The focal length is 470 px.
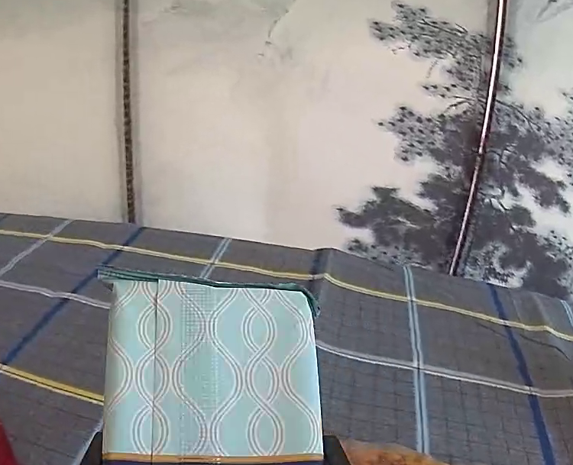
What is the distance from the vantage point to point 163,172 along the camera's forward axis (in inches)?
27.06

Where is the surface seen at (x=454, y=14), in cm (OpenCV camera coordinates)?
(22.1, -28.6, 53.2)

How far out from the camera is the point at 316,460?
0.325ft

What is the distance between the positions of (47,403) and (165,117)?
47.4 centimetres

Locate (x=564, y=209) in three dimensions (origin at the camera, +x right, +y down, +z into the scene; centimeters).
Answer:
(41.5, -5.3, 61.3)

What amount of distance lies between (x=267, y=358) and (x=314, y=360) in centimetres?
1.3

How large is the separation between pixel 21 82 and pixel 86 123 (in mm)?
143

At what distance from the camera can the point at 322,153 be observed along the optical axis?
0.637 m

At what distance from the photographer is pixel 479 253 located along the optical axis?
650mm

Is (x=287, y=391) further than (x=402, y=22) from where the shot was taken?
No

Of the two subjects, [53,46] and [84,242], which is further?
[53,46]

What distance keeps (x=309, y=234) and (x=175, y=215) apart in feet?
0.678

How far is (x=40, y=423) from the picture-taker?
0.258 metres

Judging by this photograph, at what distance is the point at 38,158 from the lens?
2.309 feet

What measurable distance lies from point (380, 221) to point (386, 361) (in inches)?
12.70

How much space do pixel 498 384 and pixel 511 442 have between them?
0.065 metres

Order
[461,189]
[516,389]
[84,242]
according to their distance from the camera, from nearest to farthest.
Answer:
[516,389] → [84,242] → [461,189]

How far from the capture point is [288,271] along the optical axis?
48.3cm

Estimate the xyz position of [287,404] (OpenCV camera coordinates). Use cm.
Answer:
(0.1, 4.1, 10.7)

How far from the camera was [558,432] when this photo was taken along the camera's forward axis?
0.984 ft

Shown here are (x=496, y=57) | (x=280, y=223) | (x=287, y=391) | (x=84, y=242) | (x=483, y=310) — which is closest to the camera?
(x=287, y=391)

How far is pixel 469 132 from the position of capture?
58.9 centimetres

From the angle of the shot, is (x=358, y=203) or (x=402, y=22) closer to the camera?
(x=402, y=22)
